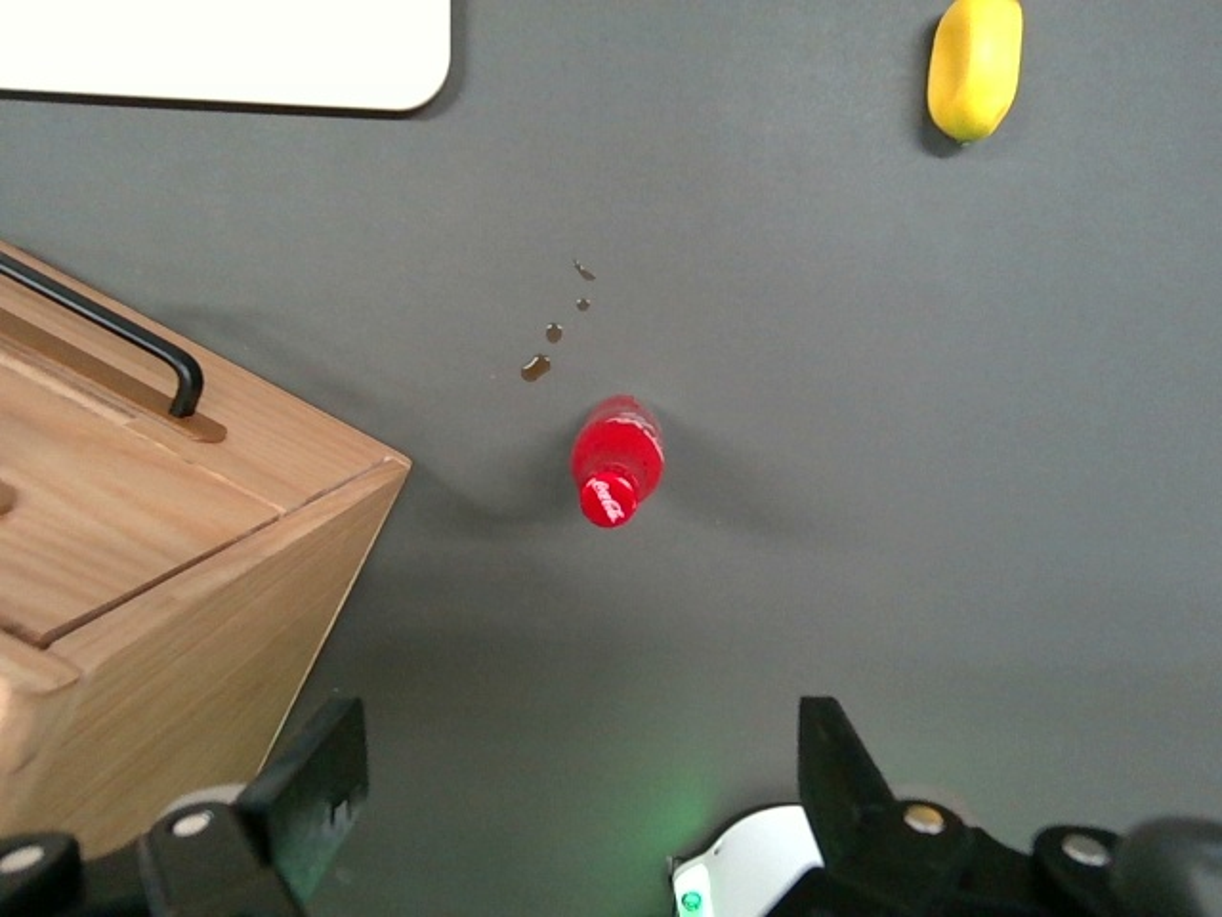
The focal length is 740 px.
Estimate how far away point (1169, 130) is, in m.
0.47
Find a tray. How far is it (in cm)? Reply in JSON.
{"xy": [230, 48], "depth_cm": 46.8}
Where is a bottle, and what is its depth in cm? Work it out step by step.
Location: (619, 459)
Opposite edges: (571, 462), (663, 462)
Apparent span = 663 − 571 = 92 px
Real span ≈ 5.1 cm
Depth = focal length × real span / apparent span = 740 × 5.1 / 92 = 41.0 cm
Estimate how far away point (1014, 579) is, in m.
0.54
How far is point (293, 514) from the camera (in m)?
0.36
